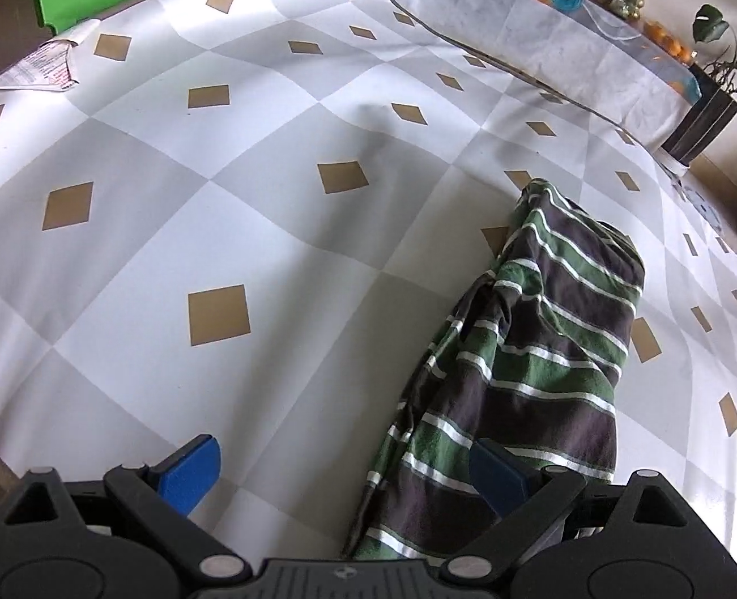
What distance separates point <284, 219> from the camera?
34.8 centimetres.
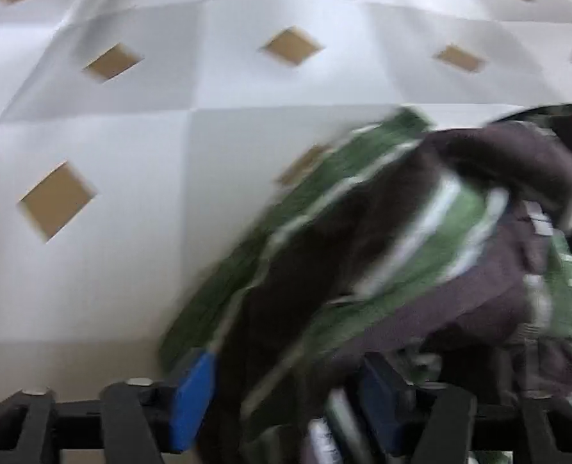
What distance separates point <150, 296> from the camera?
25.2 centimetres.
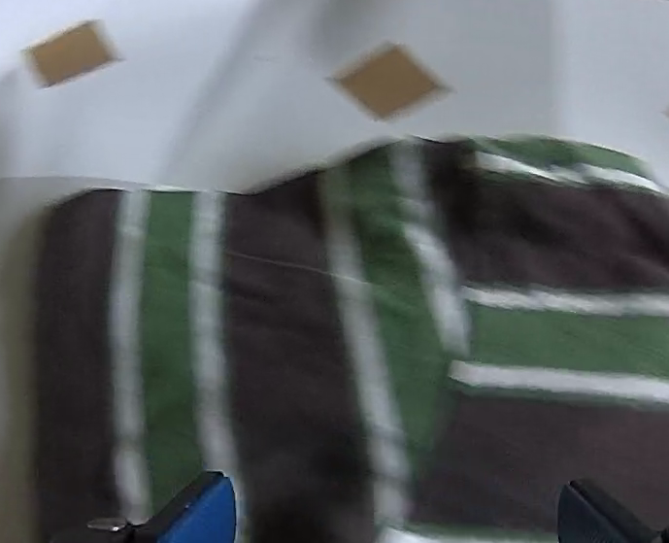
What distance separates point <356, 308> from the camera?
23.1 centimetres.
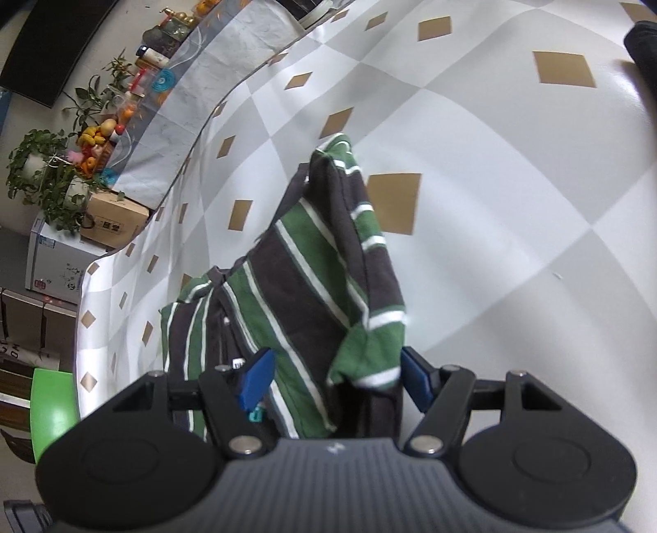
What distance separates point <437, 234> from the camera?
16.9 centimetres.
